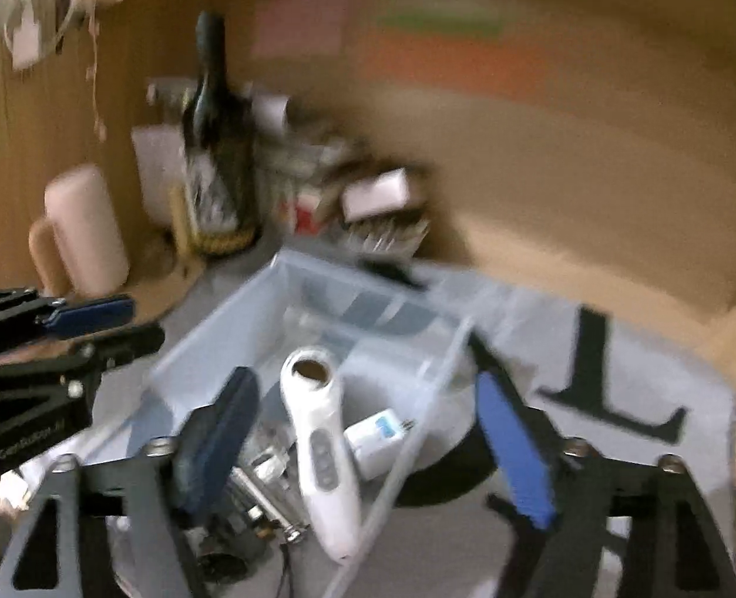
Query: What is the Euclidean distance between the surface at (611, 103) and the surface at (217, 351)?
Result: around 42.9 cm
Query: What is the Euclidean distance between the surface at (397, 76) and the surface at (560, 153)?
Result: around 20.3 cm
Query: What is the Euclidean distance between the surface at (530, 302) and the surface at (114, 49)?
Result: around 58.8 cm
